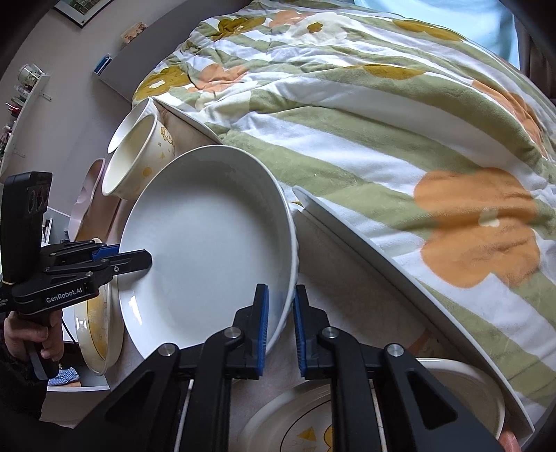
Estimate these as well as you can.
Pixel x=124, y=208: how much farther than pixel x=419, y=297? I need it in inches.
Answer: Close to 7 inches.
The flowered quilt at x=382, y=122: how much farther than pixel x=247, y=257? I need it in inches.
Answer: Close to 7 inches.
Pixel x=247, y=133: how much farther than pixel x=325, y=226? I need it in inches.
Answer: Close to 13 inches.
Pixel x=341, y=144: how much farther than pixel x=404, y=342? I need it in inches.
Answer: Close to 10 inches.
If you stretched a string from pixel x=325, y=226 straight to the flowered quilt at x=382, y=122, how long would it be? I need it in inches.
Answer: ~13 inches
